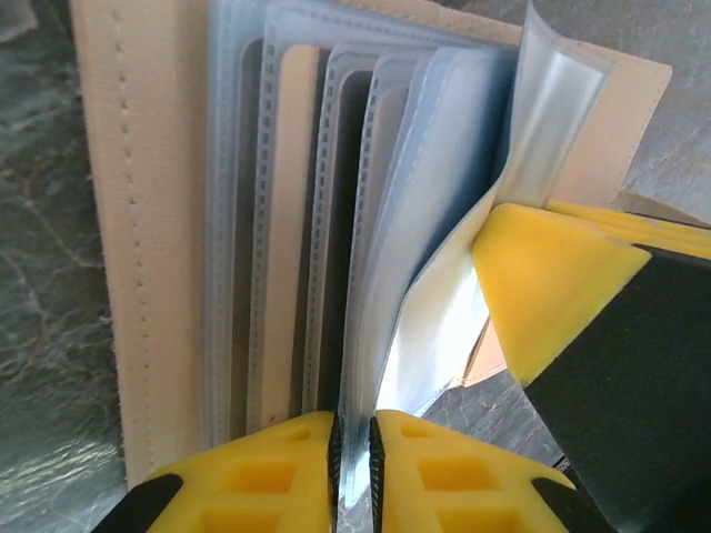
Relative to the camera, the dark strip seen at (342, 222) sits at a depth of nine centimetres.
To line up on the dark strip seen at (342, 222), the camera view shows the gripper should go up.
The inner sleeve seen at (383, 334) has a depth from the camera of ten centimetres.
